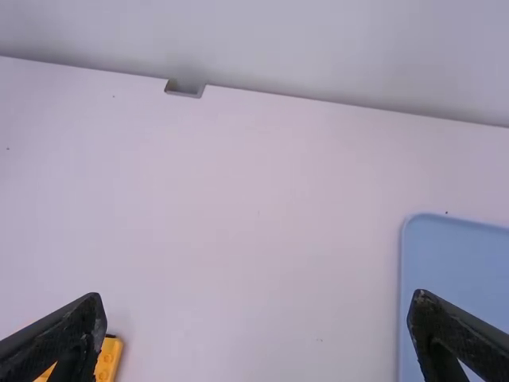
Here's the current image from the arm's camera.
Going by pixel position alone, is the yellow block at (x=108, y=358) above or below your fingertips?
In the picture, the yellow block at (x=108, y=358) is below the fingertips.
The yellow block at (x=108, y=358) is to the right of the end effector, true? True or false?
false
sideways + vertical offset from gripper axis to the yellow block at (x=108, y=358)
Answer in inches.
Shift 6 inches to the left and 9 inches down.
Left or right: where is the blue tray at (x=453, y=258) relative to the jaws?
Confirmed: right.
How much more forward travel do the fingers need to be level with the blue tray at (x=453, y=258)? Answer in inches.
Estimated 9 inches.
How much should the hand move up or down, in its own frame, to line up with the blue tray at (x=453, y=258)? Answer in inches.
In gripper coordinates, the vertical correction needed to align with the blue tray at (x=453, y=258) is 6 inches down.
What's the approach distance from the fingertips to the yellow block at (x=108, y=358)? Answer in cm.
Looks like 14 centimetres.
